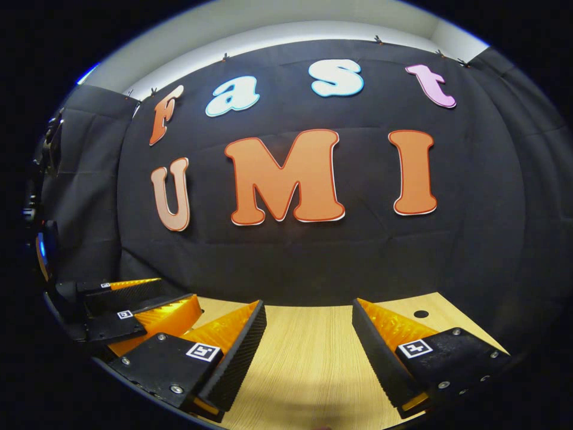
Identify the one closer to the camera: the spot at pixel [418, 141] or the spot at pixel [237, 96].
a: the spot at pixel [237, 96]
b: the spot at pixel [418, 141]
Answer: b
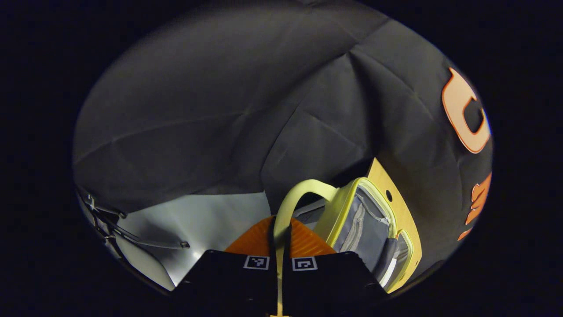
Identify the one closer to the camera: the spot at pixel [352, 71] or the spot at pixel [173, 101].
a: the spot at pixel [173, 101]
b: the spot at pixel [352, 71]
Answer: a
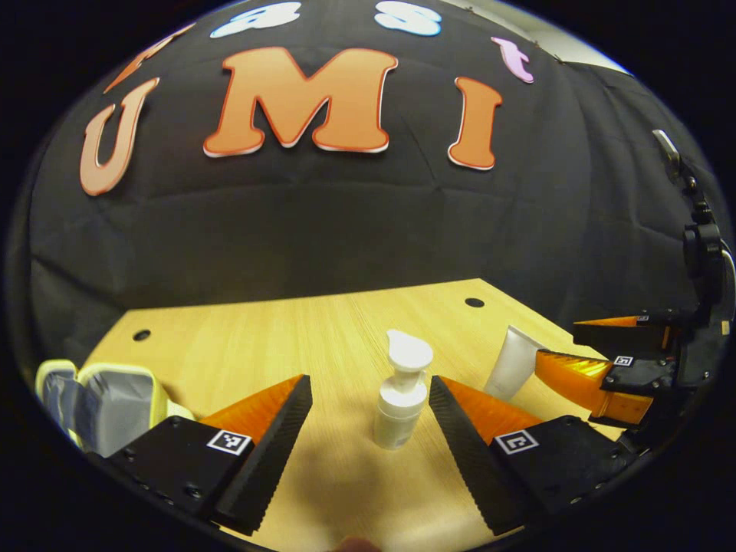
Identify the one closer to the camera: the spot at pixel [509, 274] or the spot at pixel [484, 312].
a: the spot at pixel [509, 274]
b: the spot at pixel [484, 312]
Answer: b
